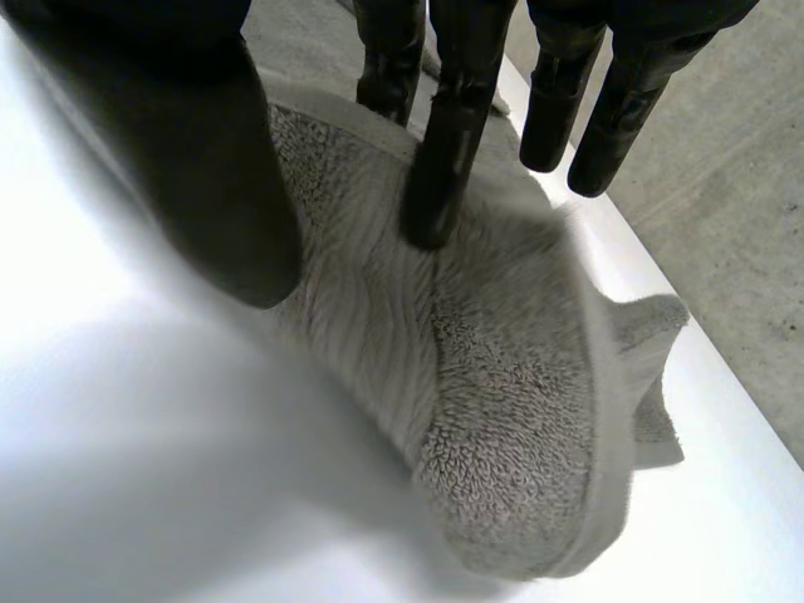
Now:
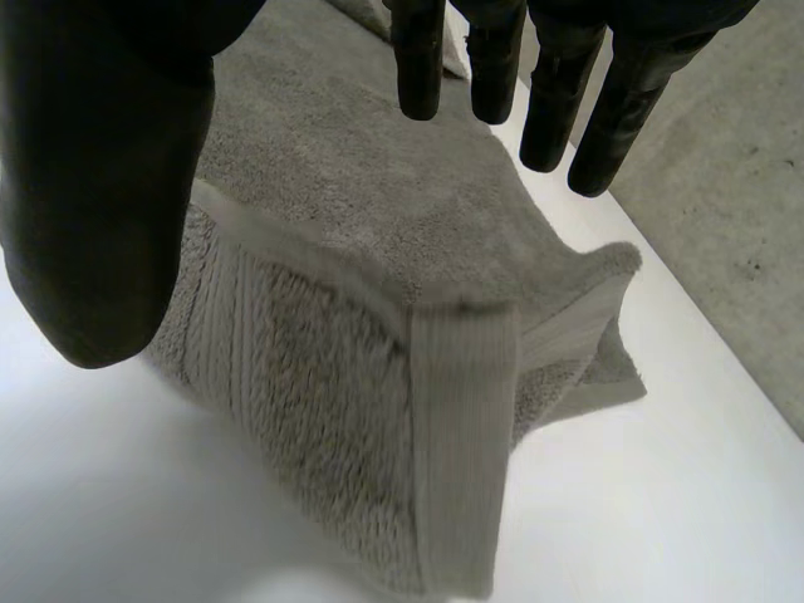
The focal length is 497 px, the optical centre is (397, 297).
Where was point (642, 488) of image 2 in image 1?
[673, 559]
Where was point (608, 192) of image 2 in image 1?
[638, 239]
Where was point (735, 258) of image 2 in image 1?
[769, 317]
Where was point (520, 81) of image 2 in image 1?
hidden
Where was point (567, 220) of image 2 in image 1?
[597, 266]
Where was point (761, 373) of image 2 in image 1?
[794, 440]
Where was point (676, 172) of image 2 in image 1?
[710, 224]
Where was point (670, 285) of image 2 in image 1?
[699, 340]
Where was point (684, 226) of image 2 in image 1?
[715, 280]
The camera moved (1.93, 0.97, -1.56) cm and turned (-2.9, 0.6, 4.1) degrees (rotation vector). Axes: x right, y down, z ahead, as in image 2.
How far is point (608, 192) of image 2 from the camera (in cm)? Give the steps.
Match in image 1: (638, 239)
Lens distortion: small
Corrected for the turn = (638, 239) rotated by (2.9, -0.6, -4.1) degrees = (628, 197)
Disparity in x = 628 - 608 = 20 px
Pixels from centre = 628 - 397 = 231 px
Depth = (focal length × move right - pixels from centre × move ahead) / disparity = (497 × 1.93 - 231 × (-1.56)) / 20 = (959.21 - (-360.36)) / 20 = 1319.57 / 20 = 66.0 cm
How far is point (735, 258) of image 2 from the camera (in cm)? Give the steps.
Match in image 1: (769, 317)
Lens distortion: small
Corrected for the turn = (769, 317) rotated by (2.9, -0.6, -4.1) degrees = (761, 266)
Disparity in x = 761 - 735 = 26 px
Pixels from centre = 761 - 397 = 364 px
Depth = (focal length × move right - pixels from centre × move ahead) / disparity = (497 × 1.93 - 364 × (-1.56)) / 26 = (959.21 - (-567.84)) / 26 = 1527.05 / 26 = 58.7 cm
